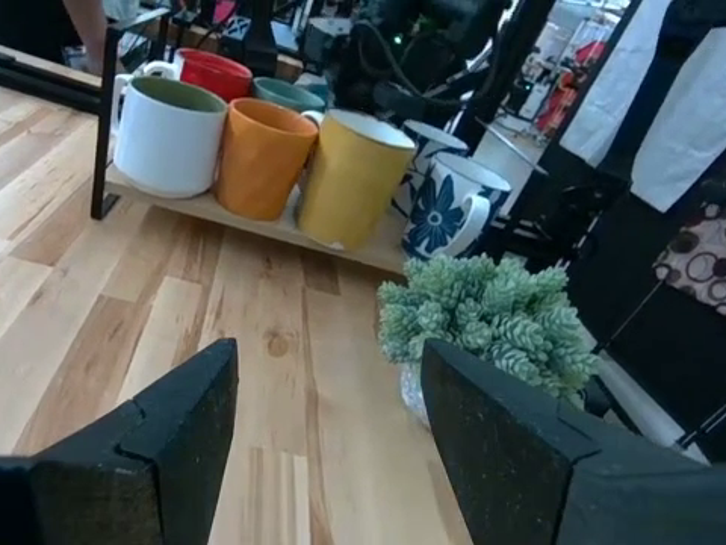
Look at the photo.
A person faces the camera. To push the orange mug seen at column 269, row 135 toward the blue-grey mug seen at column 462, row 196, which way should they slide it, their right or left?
Left
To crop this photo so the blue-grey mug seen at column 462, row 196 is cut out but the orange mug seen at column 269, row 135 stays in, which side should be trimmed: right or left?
Right
